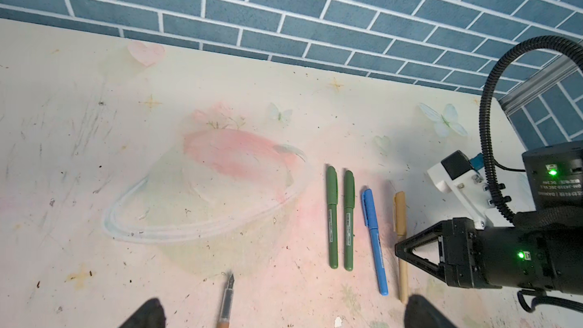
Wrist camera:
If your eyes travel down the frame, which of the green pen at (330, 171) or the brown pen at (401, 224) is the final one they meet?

the brown pen

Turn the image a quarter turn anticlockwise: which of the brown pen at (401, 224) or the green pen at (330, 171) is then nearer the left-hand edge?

the green pen

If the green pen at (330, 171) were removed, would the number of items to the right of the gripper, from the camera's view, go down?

yes

